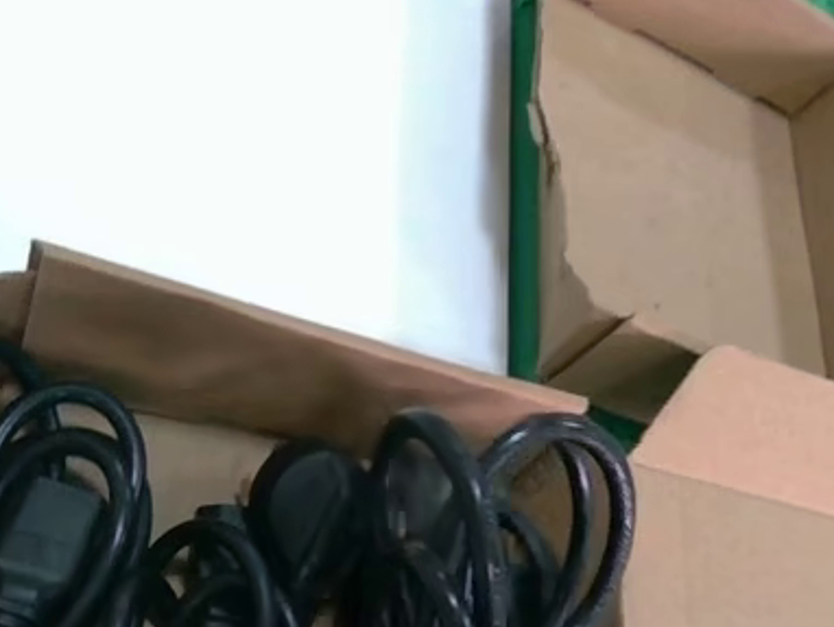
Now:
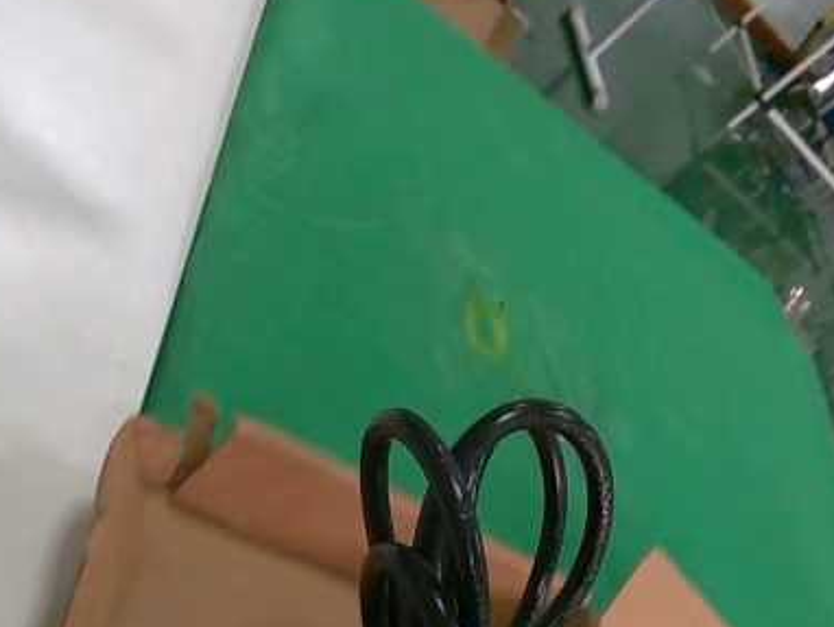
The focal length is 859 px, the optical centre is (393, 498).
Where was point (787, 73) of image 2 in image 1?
out of view
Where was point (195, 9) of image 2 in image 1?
out of view
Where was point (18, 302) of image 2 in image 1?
out of view
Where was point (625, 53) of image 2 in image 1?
out of view
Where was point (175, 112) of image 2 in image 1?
out of view
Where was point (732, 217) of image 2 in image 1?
out of view
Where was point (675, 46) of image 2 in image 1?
out of view
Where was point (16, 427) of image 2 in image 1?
out of view
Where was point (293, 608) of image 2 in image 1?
[642, 65]
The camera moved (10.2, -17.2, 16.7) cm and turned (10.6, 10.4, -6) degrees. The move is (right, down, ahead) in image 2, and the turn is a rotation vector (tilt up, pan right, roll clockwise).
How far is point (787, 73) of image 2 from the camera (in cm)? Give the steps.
Same point in image 1: out of view, so can't triangulate
Estimated depth ~ 394.8 cm
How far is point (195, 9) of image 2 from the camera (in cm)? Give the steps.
Same point in image 1: out of view, so can't triangulate
Estimated depth ~ 46.9 cm
